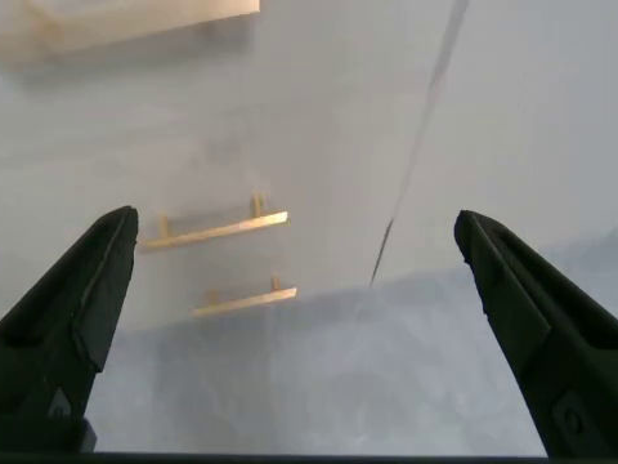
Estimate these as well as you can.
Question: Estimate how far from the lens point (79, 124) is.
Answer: 330 millimetres

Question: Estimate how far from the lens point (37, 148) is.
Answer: 336 millimetres

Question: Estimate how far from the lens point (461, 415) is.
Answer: 778 millimetres

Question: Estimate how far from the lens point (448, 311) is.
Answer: 845 millimetres

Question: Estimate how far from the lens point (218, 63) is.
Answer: 326 millimetres

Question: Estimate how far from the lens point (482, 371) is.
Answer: 803 millimetres

